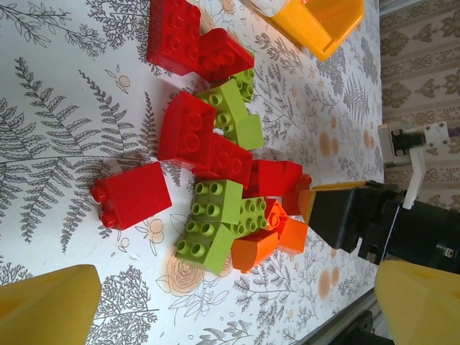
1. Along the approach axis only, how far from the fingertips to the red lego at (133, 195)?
75 millimeters
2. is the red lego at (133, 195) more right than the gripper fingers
no
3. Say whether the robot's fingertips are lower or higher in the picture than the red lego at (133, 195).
lower
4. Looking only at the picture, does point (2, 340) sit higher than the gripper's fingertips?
no
